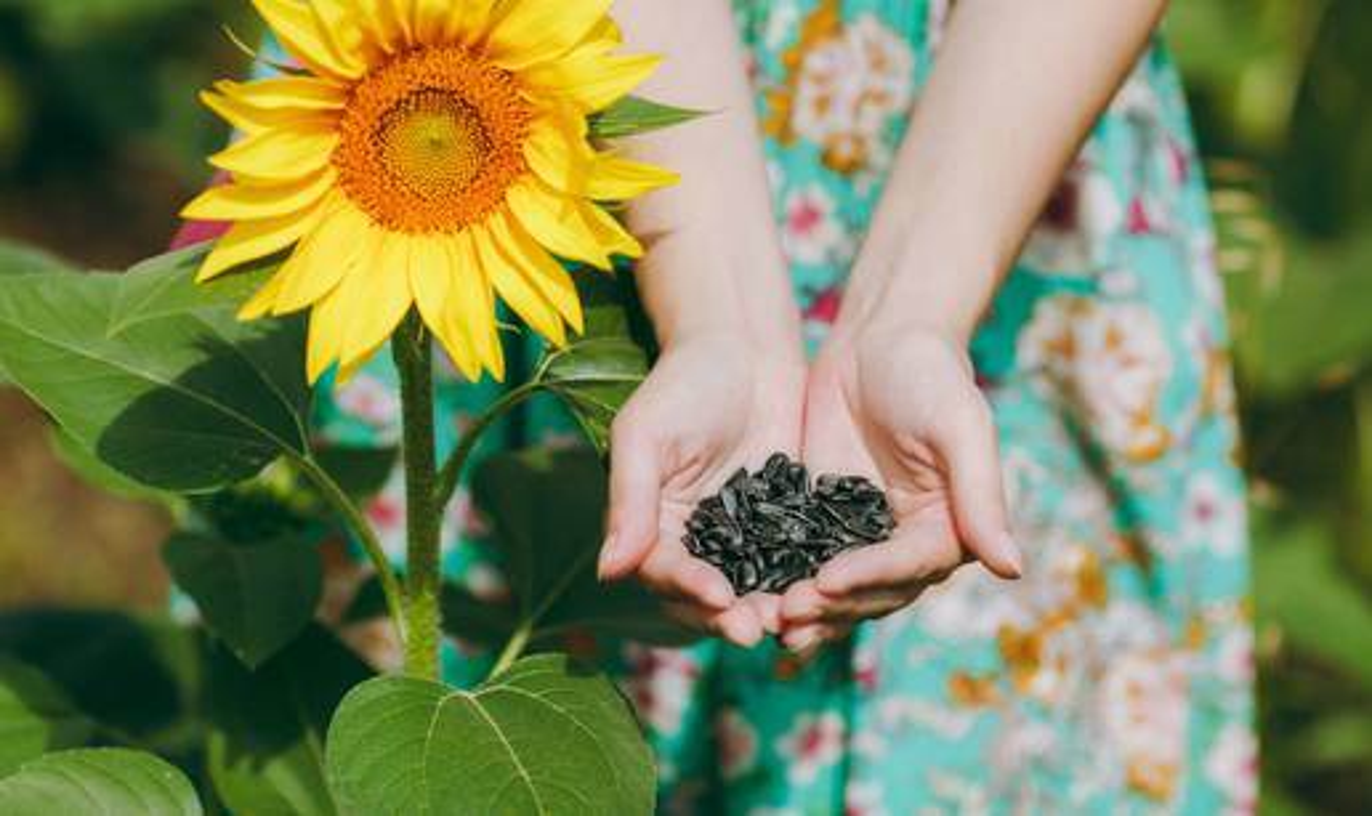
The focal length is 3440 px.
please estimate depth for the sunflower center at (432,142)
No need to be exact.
Roughly 1.3 m.
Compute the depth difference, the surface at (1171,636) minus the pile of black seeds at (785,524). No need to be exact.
Roughly 0.3 m.
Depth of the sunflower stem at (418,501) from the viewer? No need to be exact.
Roughly 1.3 m.
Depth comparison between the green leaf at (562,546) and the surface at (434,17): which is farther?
The green leaf at (562,546).
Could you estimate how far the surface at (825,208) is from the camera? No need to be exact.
Roughly 1.6 m.
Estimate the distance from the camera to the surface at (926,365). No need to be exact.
Roughly 1.4 m.
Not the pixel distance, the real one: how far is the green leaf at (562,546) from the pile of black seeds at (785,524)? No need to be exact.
Roughly 0.1 m.
